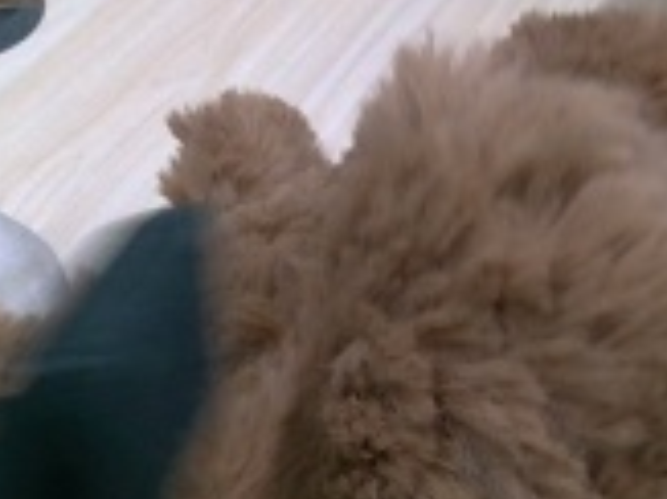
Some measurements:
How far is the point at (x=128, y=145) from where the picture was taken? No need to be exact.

approximately 32 cm

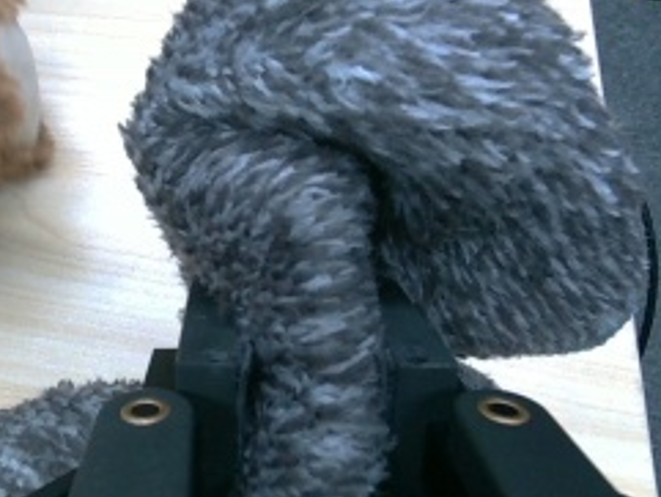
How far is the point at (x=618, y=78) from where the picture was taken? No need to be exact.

approximately 114 cm

